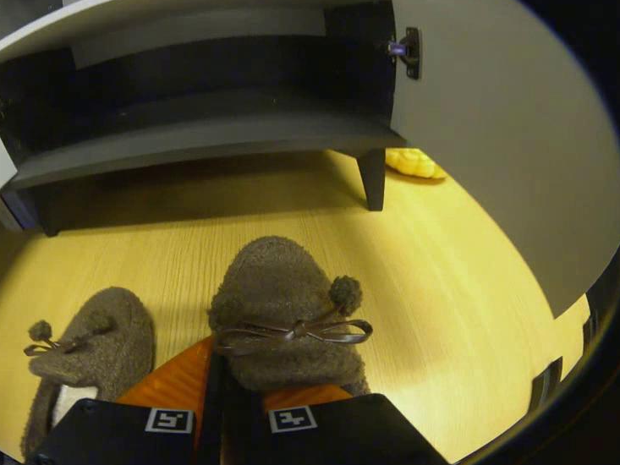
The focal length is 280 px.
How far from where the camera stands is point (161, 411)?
2.27 inches

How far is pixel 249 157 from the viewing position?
44.3 cm

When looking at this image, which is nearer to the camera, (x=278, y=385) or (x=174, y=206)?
(x=278, y=385)

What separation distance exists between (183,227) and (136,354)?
194 millimetres

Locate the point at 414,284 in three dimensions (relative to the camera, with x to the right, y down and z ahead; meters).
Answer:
(0.116, 0.062, 0.277)

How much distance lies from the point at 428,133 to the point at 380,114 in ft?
0.369

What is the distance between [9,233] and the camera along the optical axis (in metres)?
0.241

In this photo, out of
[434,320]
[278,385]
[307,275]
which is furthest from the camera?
[434,320]

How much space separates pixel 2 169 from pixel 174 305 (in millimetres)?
274

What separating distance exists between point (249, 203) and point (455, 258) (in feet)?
0.927

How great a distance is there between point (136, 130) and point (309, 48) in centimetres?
40.5

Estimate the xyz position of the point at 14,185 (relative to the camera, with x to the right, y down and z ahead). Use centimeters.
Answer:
(-33.0, -6.0, 16.6)

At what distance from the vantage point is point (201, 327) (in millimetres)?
215

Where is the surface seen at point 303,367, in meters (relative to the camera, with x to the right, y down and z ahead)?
(0.001, 0.063, 0.101)

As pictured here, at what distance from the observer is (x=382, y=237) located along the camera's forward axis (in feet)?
1.071

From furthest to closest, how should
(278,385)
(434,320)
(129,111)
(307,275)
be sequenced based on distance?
(129,111), (434,320), (307,275), (278,385)

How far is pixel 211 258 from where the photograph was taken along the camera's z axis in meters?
0.276

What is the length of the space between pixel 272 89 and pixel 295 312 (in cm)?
44.0

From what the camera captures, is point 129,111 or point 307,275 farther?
point 129,111

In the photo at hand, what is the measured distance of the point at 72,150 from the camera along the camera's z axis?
217mm

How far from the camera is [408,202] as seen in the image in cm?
38.8

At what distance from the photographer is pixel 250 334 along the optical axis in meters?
0.115
